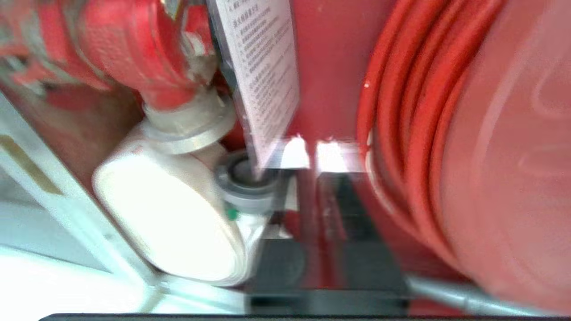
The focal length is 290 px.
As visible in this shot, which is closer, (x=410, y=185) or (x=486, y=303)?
(x=410, y=185)

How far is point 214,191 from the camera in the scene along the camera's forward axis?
369 millimetres

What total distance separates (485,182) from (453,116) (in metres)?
0.053

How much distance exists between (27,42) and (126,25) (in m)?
0.116

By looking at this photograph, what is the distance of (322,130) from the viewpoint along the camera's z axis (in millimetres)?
379

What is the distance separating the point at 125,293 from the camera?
0.558 metres

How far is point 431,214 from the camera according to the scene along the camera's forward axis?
0.826 feet

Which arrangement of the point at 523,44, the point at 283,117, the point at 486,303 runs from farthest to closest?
the point at 486,303 → the point at 283,117 → the point at 523,44

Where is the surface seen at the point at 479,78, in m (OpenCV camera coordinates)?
(0.114, -0.049, 0.171)

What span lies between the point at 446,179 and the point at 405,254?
295 mm

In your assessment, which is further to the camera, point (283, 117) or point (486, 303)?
point (486, 303)

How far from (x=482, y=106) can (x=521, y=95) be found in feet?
0.063

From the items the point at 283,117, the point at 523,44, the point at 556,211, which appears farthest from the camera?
the point at 283,117

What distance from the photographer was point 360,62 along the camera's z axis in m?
0.308

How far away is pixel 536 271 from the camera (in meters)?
0.232

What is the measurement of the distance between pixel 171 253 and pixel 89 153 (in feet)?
0.626

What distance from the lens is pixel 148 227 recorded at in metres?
0.418

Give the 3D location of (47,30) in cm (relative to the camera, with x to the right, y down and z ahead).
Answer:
(-20.9, -11.2, 24.6)

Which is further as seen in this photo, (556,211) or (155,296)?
(155,296)

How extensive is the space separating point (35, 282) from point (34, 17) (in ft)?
2.048

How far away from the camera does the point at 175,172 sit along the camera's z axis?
1.127 feet

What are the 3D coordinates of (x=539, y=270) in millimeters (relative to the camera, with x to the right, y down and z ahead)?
(203, 89, 231)

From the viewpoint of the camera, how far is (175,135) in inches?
11.42
